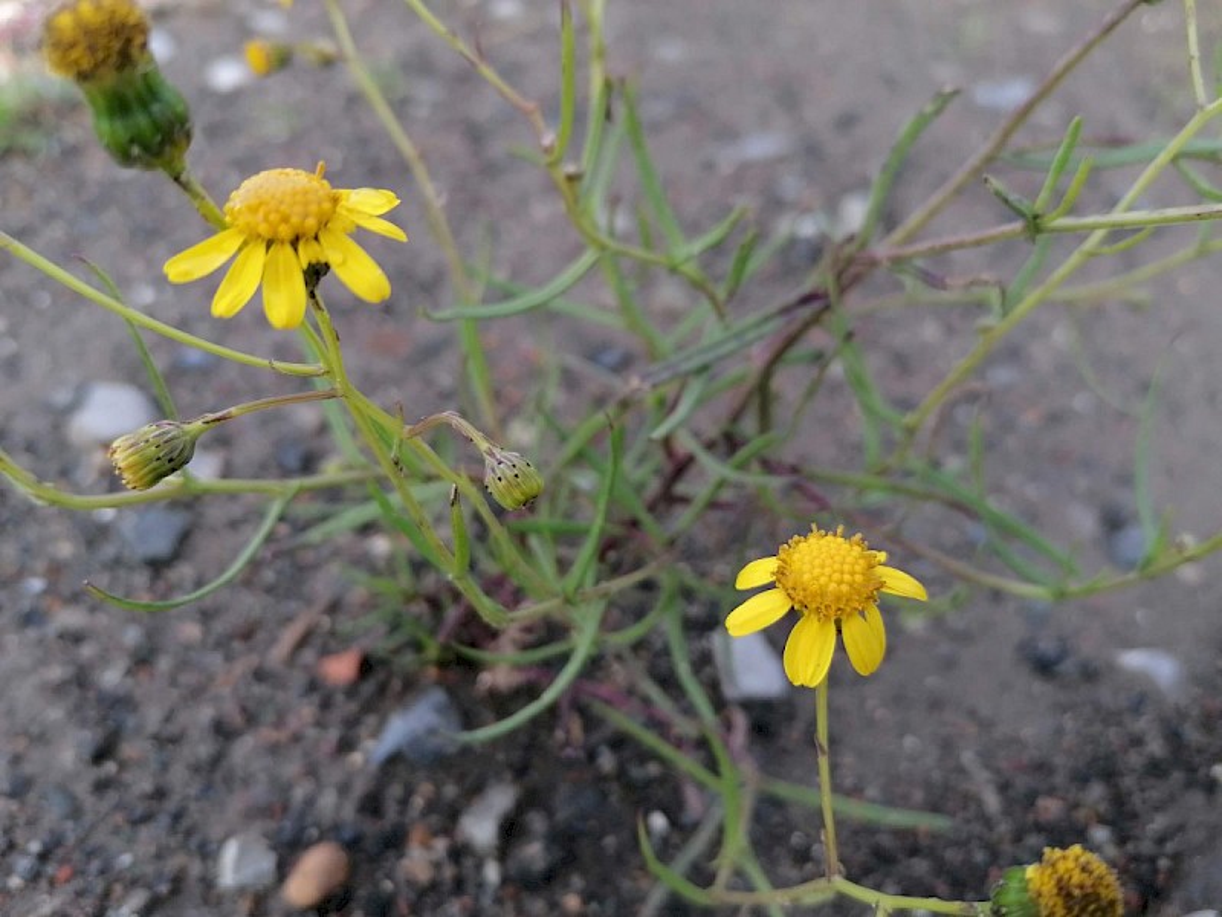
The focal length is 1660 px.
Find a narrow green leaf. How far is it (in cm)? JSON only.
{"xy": [649, 174], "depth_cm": 18.8}
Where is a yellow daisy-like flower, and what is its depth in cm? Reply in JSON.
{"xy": [290, 243], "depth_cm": 13.4}
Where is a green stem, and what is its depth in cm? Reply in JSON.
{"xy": [825, 777], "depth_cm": 13.9}
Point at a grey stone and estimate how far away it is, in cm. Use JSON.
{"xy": [420, 731], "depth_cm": 19.3}
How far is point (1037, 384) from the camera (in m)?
0.249
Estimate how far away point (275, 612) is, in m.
0.208
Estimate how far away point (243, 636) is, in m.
0.204
